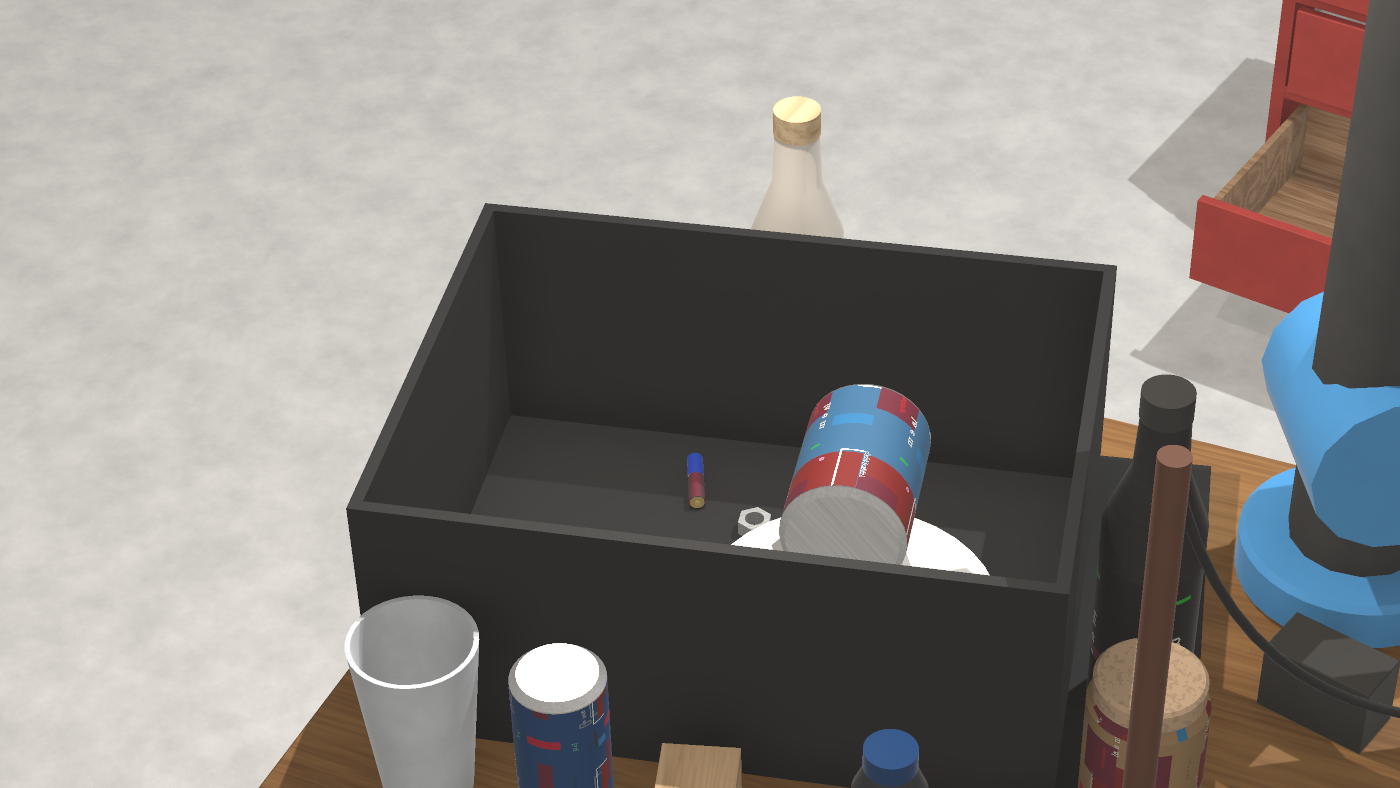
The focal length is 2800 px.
the nut near [751, 519] depth (from camera): 1.78 meters
estimated depth of the cup near [423, 715]: 1.54 meters
distance camera to the block near [1334, 668]: 1.61 meters
